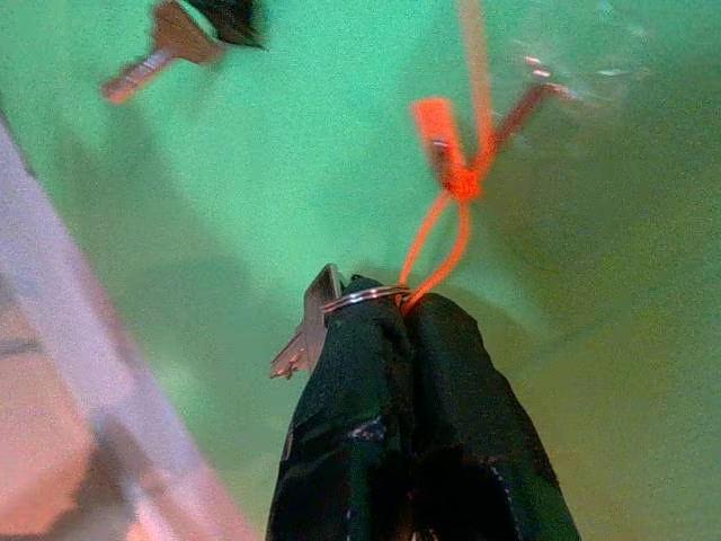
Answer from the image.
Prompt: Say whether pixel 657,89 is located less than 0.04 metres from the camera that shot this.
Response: No

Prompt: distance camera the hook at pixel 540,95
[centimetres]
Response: 8.2 centimetres

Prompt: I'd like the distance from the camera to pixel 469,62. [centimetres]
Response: 8.8 centimetres

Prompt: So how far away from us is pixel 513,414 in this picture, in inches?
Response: 2.7 inches

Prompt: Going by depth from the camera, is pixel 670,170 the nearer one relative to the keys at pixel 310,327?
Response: Yes

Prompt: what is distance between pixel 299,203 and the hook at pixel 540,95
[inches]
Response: 3.1 inches

